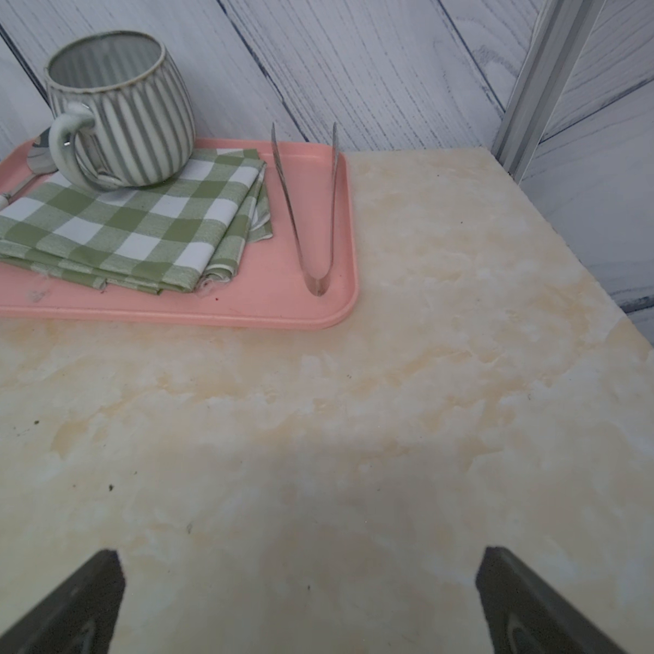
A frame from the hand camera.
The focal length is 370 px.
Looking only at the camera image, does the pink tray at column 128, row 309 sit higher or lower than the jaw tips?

Higher.

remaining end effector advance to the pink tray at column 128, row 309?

Roughly 149 millimeters.

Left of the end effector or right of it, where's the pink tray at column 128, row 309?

left

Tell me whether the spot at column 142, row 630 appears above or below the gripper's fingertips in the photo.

Below.

